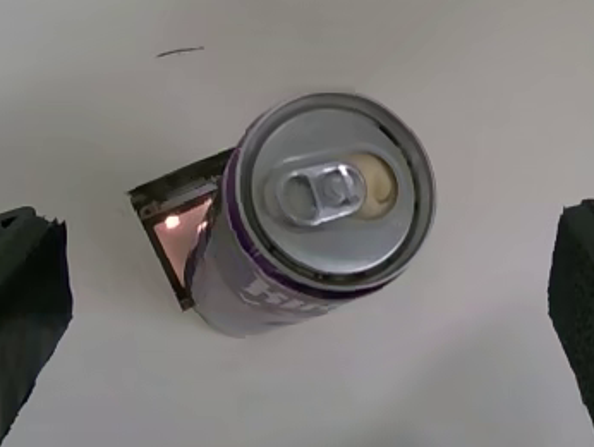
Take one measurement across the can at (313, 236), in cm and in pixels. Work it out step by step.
Physical size ≈ 5.5 cm
Edge pixels: (260, 117), (343, 302)
Size in pixels = √((343 − 260)² + (302 − 117)²) = 203 px
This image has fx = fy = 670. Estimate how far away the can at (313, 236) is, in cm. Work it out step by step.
Depth = focal length × physical size ÷ size in pixels = 670 × 5.5 ÷ 203 = 18.2 cm
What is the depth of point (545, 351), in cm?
34.9
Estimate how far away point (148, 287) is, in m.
0.295
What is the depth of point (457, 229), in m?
0.353
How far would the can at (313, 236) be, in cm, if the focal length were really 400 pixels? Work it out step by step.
Depth = focal length × physical size ÷ size in pixels = 400 × 5.5 ÷ 203 = 10.8 cm
